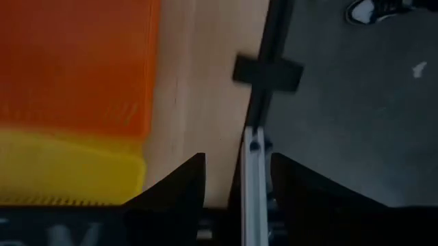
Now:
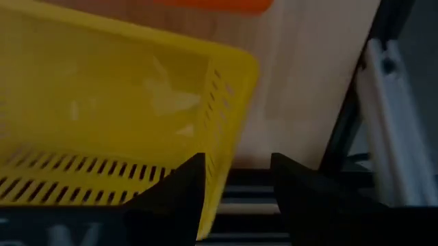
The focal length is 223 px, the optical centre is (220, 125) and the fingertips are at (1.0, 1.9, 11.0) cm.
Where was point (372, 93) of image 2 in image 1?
[244, 164]
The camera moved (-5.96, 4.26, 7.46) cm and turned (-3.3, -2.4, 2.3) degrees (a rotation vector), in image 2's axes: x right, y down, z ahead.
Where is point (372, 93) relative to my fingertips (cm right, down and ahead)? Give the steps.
Match in image 1: (244, 164)
Lens distortion: small
Corrected for the turn = (244, 164) rotated by (3.3, 2.4, -2.3) degrees = (255, 150)
Disparity in x = 255 - 372 = -117 px
Pixels from centre = 255 - 220 = 35 px
Depth = (focal length · move right - pixels from centre · move ahead) / disparity = (223 · (-5.96) - 35 · 7.46) / (-117) = (-1329.08 - 261.1) / (-117) = -1590.18 / (-117) = 13.6 cm
Right of the camera = (x - centre x) · depth / focal length = (372 - 220) · 13.6 / 223 = 9.3 cm
Down from the camera = (y - centre y) · depth / focal length = (93 - 125) · 13.6 / 223 = -2.0 cm
From the fingertips = (right, down, depth) - fingertips = (9.3, -2.0, 13.6) - (1.0, 1.9, 11.0) = (8.3, -3.9, 2.6) cm
Would closing now pinch that exact spot? no
